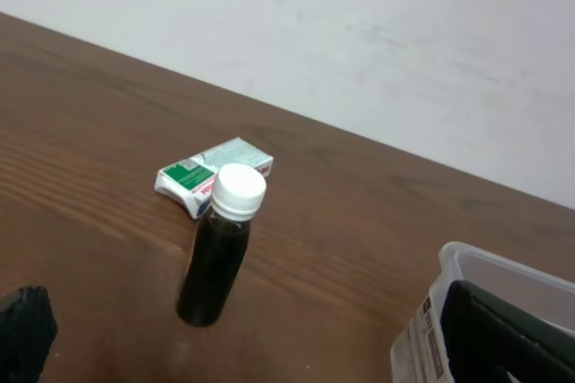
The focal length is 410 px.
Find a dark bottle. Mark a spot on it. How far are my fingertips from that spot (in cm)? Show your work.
Where the fingertips would meet: pixel (234, 304), depth: about 9.5 cm
Dark bottle: pixel (239, 187), depth: about 23.1 cm
Ahead = object depth - fingertip depth = 23.1 - 9.5 = 13.6 cm
Right of the fingertips: about 0.2 cm
Down from the fingertips: about -1.8 cm
Straight-line distance = sqrt(ahead^2 + right^2 + down^2) = sqrt(13.6^2 + 0.2^2 + (-1.8)^2) = 13.7 cm
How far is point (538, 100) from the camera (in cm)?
54.6
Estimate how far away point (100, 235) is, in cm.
32.0
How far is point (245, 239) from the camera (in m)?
0.248
